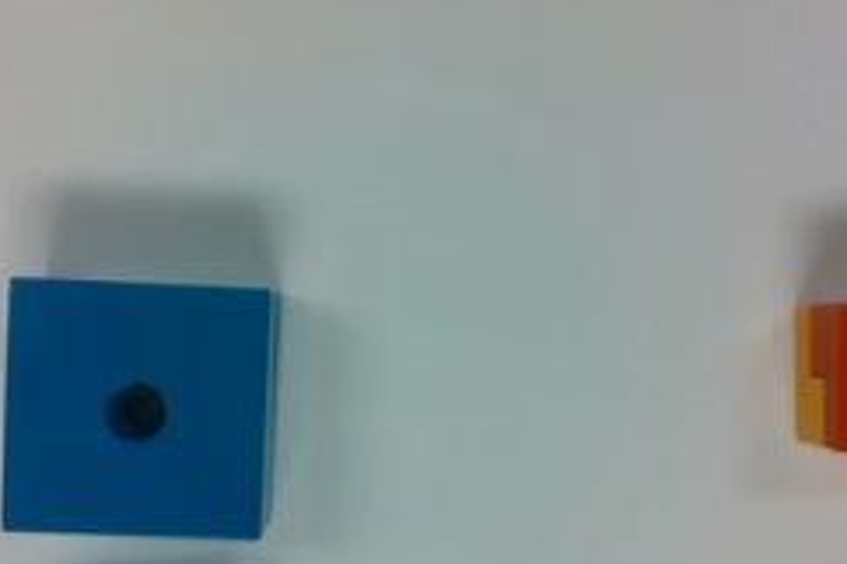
- The blue block @ <138, 418> less wide than 10 centimeters?
(1) No
(2) Yes
- (2) Yes
